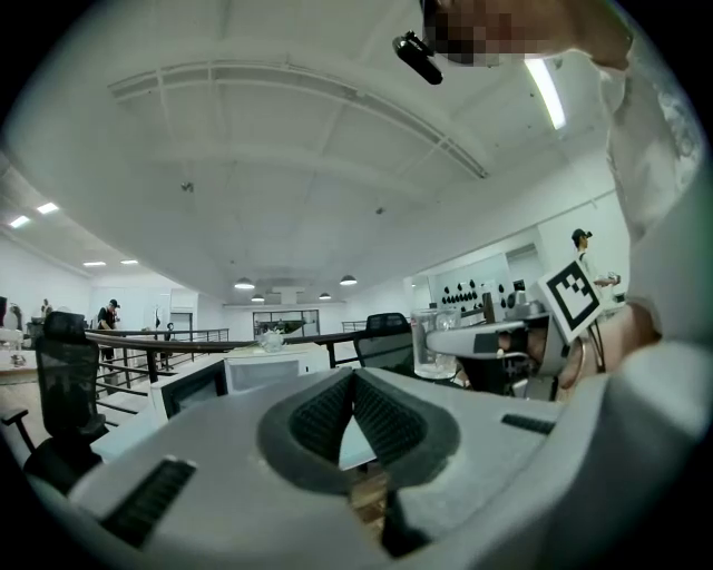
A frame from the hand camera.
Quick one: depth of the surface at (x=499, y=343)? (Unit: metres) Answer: Approximately 0.120 metres
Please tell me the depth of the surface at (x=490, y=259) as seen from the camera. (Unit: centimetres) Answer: Approximately 393.4 centimetres
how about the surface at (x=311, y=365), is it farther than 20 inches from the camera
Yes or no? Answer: Yes
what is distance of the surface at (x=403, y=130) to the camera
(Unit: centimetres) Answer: Approximately 185.2 centimetres
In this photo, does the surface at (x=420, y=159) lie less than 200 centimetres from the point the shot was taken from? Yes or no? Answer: No
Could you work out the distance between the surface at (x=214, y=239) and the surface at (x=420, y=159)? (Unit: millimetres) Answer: Approximately 4974 millimetres
